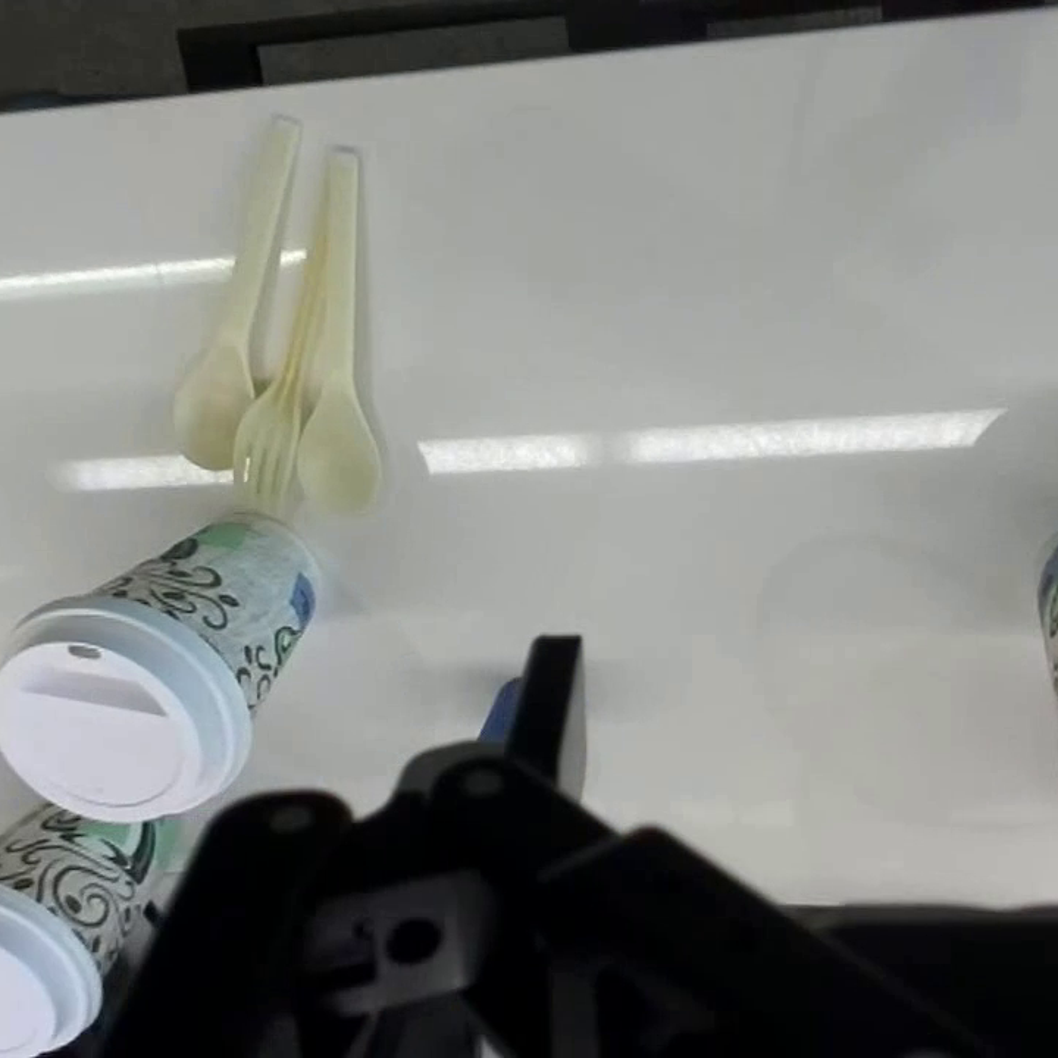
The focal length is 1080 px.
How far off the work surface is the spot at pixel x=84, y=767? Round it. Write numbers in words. thirteen centimetres
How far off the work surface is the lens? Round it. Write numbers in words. forty-two centimetres
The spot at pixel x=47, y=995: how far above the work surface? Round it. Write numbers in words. twelve centimetres
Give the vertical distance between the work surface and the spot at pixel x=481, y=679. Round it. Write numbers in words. zero centimetres
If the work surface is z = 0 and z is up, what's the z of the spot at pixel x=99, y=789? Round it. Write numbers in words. thirteen centimetres
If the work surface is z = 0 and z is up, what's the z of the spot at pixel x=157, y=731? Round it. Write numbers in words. thirteen centimetres
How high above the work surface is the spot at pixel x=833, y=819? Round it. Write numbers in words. zero centimetres
